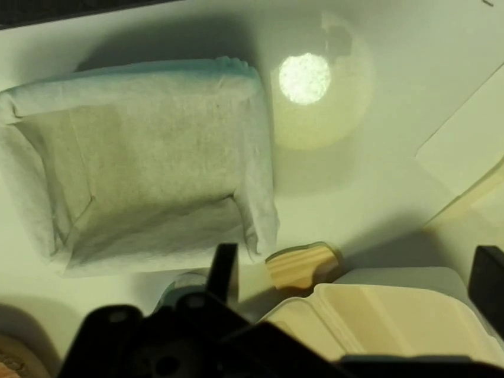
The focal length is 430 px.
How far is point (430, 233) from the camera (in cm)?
41.1
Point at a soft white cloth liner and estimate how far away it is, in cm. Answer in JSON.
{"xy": [133, 142], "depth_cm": 33.4}
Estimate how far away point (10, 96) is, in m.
0.227
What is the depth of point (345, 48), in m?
0.329
